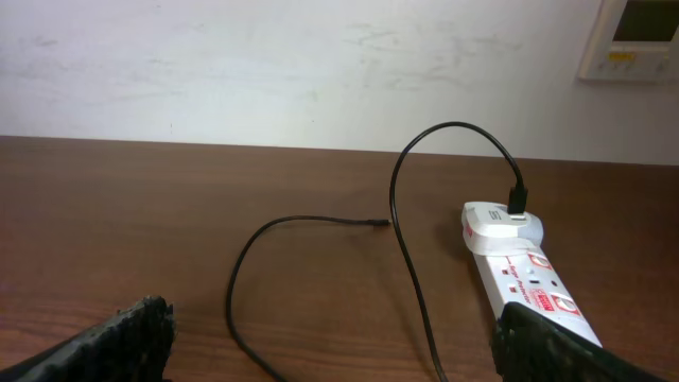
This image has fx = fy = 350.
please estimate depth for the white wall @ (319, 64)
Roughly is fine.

22 in

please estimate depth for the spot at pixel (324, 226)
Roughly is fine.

16 in

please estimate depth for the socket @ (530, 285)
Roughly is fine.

12 in

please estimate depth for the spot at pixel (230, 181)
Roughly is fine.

20 in

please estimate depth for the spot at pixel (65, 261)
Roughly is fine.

14 in

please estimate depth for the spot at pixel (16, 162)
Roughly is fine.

22 in

